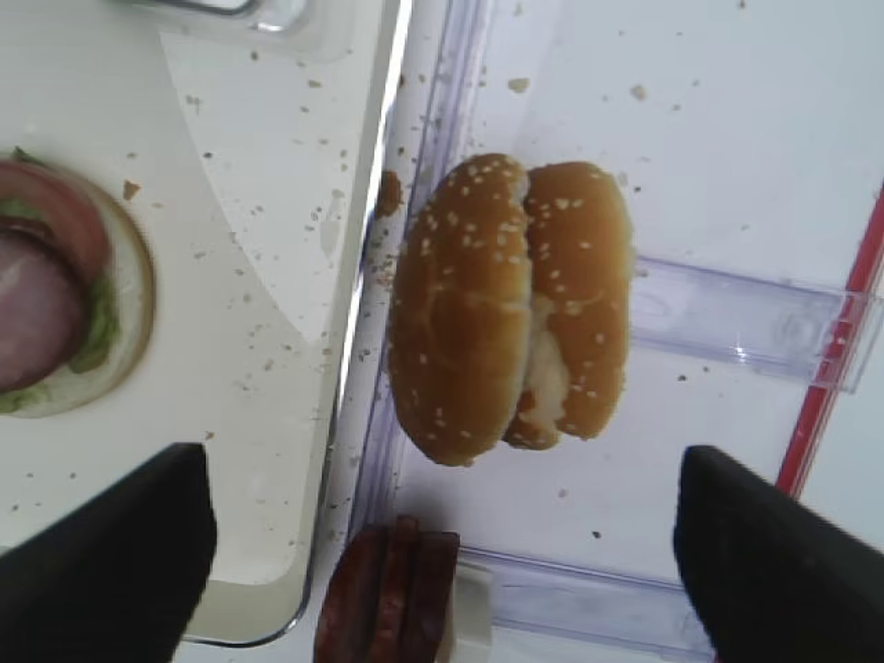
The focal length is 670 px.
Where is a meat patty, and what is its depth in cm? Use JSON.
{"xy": [44, 310], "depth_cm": 22.1}
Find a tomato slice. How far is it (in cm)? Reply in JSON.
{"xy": [72, 217], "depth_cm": 22.4}
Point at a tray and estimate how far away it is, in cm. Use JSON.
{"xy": [649, 90], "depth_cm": 23.8}
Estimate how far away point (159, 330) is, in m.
0.259
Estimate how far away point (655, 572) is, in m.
0.288
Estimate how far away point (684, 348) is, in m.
0.263
